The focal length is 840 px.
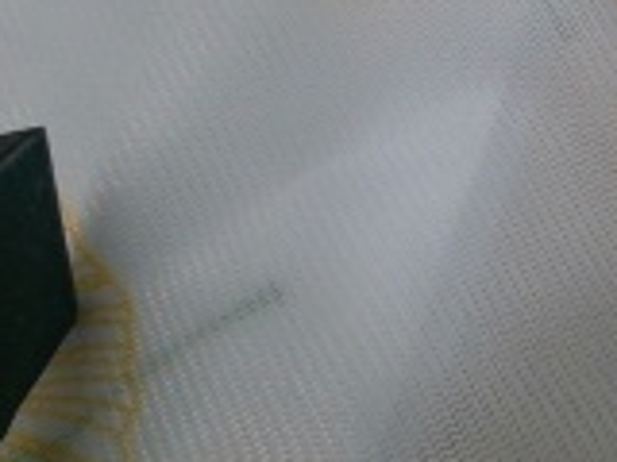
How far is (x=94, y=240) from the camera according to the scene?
101 millimetres

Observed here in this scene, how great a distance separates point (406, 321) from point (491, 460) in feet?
0.058

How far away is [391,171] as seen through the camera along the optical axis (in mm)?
99

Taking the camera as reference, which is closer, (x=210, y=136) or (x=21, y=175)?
(x=21, y=175)

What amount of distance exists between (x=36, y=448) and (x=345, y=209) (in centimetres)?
4.3

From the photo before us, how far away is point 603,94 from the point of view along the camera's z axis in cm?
10.3

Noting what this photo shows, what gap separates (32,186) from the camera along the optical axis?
81 mm

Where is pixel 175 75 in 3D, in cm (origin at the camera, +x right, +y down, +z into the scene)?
(-1.6, -2.0, 10.6)

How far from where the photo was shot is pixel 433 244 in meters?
0.097

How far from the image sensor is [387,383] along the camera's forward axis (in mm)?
92

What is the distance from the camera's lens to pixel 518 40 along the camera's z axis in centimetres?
10.3

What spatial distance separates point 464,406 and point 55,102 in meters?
0.062

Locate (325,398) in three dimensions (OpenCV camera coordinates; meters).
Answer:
(0.002, 0.018, 0.092)

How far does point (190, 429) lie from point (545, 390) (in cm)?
4.0

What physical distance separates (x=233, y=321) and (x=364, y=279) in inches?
0.61

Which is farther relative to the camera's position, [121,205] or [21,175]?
[121,205]

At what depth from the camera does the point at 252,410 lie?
93mm

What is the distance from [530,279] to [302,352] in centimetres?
2.8

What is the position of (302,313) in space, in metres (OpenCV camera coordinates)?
(0.000, 0.009, 0.095)

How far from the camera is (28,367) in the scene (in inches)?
3.19
